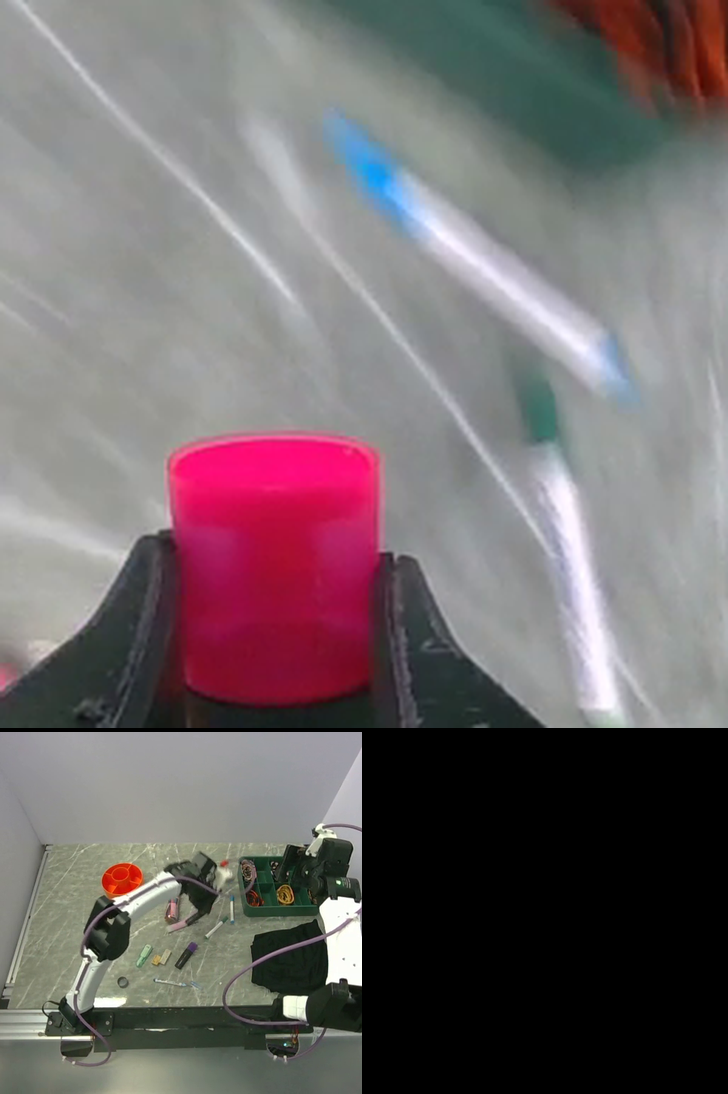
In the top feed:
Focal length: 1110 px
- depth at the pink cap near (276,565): 5 inches
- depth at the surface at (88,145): 15 inches
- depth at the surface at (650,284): 16 inches
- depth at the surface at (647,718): 15 inches
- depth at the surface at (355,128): 16 inches
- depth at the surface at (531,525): 15 inches
